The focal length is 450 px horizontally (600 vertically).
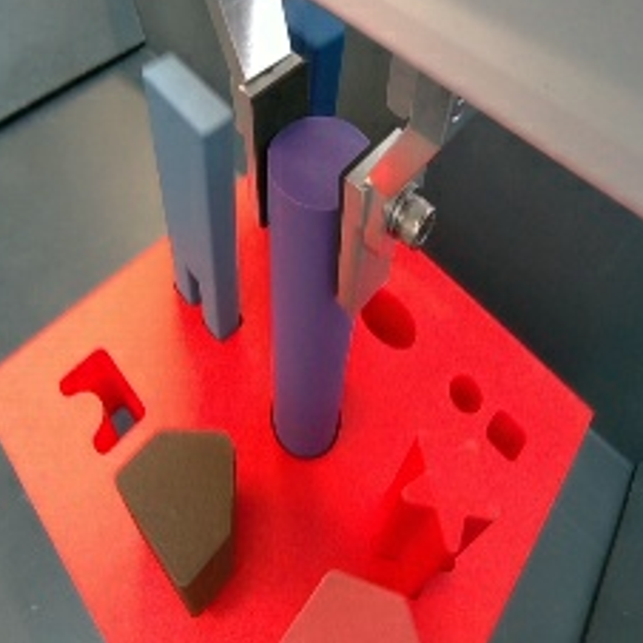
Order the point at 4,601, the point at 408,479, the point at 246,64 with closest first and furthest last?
the point at 246,64, the point at 408,479, the point at 4,601

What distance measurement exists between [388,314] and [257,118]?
0.526 ft

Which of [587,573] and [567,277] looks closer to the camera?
[587,573]

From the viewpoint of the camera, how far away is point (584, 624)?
0.25 m

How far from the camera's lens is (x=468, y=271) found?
0.33 m

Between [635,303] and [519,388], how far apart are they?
0.08 meters

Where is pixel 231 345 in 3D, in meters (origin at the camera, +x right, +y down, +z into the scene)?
(-0.049, 0.010, 0.238)

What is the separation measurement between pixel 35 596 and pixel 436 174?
31.0cm

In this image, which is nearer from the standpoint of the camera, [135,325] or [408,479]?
[408,479]

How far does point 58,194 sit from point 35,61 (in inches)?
4.46

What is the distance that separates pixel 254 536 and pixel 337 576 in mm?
109

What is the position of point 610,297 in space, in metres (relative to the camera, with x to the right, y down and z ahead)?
(0.172, -0.011, 0.273)

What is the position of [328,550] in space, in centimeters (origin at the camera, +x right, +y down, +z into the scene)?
(0.3, 7.6, 19.7)

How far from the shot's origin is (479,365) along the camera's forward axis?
25.3 centimetres

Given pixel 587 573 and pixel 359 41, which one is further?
pixel 359 41

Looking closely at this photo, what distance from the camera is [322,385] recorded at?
187 mm

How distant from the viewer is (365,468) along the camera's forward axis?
21.6cm

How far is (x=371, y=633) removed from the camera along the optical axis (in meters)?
0.09

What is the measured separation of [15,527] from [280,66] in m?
0.23

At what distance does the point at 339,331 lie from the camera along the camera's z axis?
0.17 m

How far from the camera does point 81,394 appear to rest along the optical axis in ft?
0.70

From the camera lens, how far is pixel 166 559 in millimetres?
139

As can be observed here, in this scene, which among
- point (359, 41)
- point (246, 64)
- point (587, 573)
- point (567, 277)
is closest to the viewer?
point (246, 64)
